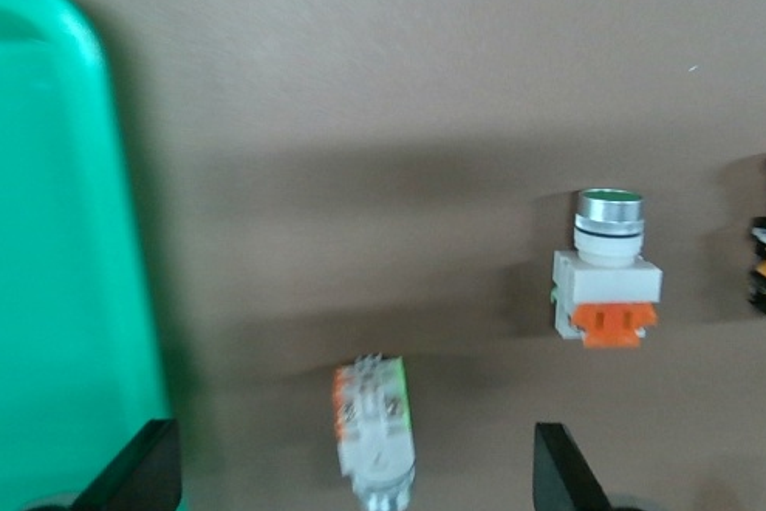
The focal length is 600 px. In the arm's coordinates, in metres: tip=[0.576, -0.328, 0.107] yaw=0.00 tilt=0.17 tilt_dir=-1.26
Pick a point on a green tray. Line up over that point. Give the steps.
Green tray: pixel (28, 367)
Where the gripper would land: (360, 283)
Error right in the image ~ -0.153 m
Error up in the image ~ -0.033 m
Image right, in the arm's axes = (cos(yaw), sin(yaw)) = (cos(0.00), sin(0.00)) = (1.000, 0.000)
Image up, in the arm's axes = (-sin(yaw), cos(yaw)) = (0.000, 1.000)
Move = error right * image right + error up * image up = -0.153 * (1.000, 0.000) + (-0.033) * (0.000, 1.000) = (-0.153, -0.033) m
New position = tip + move = (0.576, -0.328) + (-0.153, -0.033) = (0.423, -0.361) m
Distance to move = sqrt((-0.153)**2 + (-0.033)**2) = 0.157 m
Lined up before the move (within 0.02 m)? 0.157 >= 0.02, so no
